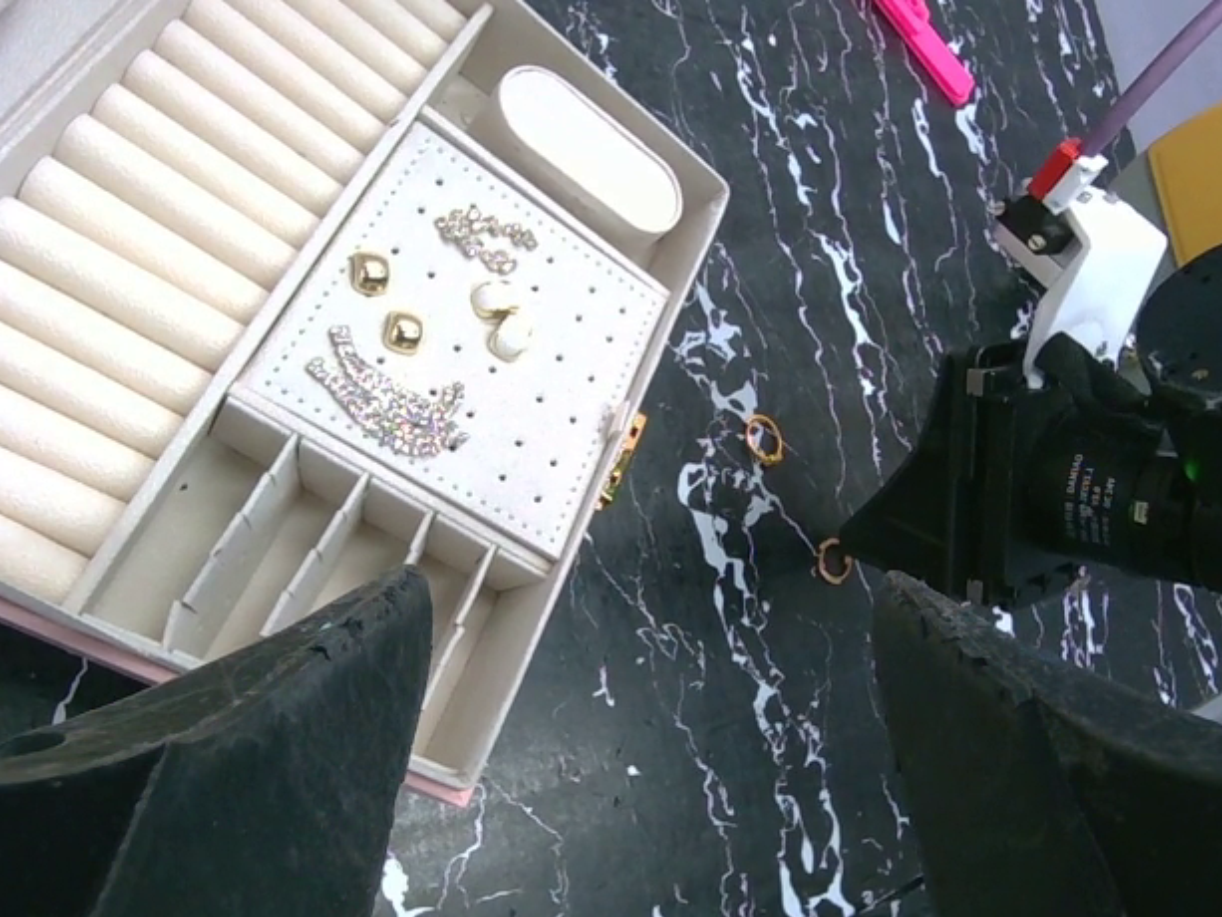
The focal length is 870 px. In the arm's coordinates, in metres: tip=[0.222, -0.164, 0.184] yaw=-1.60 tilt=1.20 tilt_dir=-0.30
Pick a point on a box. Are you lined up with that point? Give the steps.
Box: at (240, 144)
Where the gripper would land if lowered straight down: (358, 641)
Offset right in the picture ≈ -0.062 m
Offset up in the picture ≈ 0.128 m
Picture right, in the arm's axes = (cos(yaw), sin(yaw)) = (cos(-1.60), sin(-1.60)) = (-0.029, -1.000)
Picture up, in the arm's axes = (-sin(yaw), cos(yaw)) = (1.000, -0.029)
Move = offset right * picture right + offset up * picture up = -0.062 * (-0.029, -1.000) + 0.128 * (1.000, -0.029) = (0.130, 0.058) m
New position = tip + move = (0.222, -0.164) + (0.130, 0.058) = (0.352, -0.106) m
Length of the move = sqrt(0.130^2 + 0.058^2) = 0.142 m
Lined up (within 0.02 m)? 0.142 >= 0.02, so no
